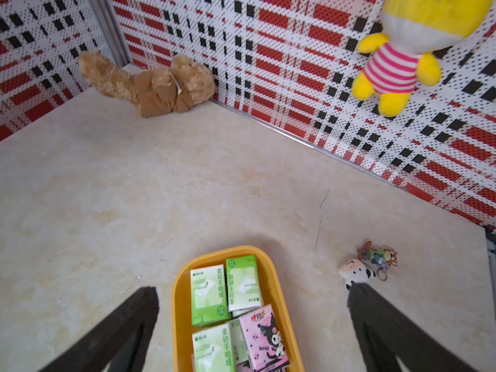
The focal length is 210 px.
**How far is the small keychain toys @ <358, 271> displaced sideways from the gripper fingers? Roughly is fine. Answer in a sentence.**
The side offset from the fingertips to the small keychain toys @ <358, 271> works out to 202 mm right.

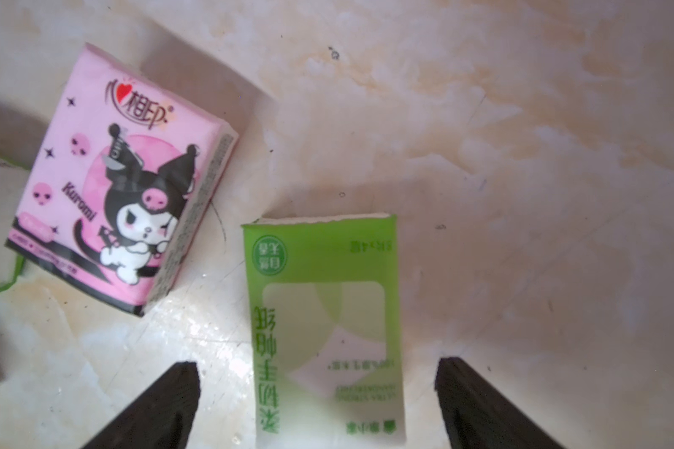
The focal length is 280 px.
**How far is the green tissue packet @ <327, 306> displaced sideways from the gripper fingers? Roughly is fine. Answer in a sentence.**
The side offset from the fingertips to the green tissue packet @ <327, 306> works out to 4 mm right.

